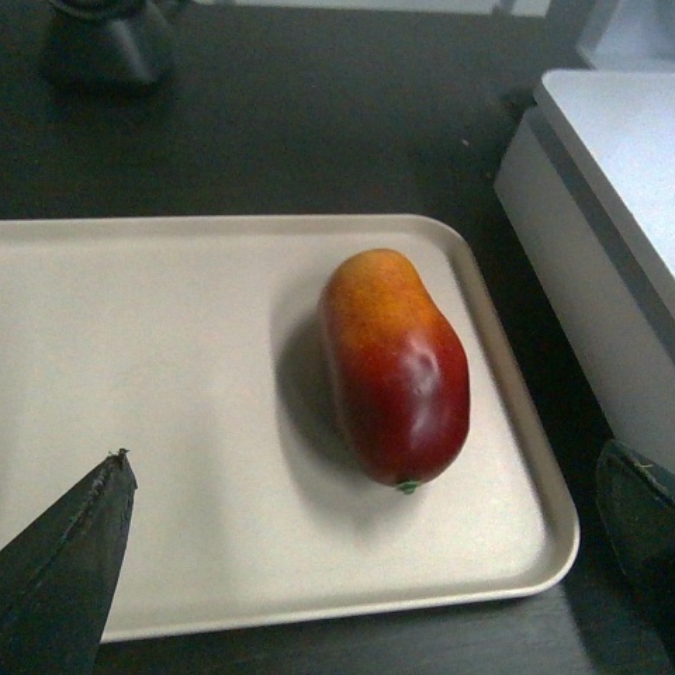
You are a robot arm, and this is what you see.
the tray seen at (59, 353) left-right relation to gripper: left
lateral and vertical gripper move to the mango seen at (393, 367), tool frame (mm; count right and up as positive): [24, -49]
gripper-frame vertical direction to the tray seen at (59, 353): down
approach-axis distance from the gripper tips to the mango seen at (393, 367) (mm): 112
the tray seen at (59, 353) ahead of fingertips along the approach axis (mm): 164
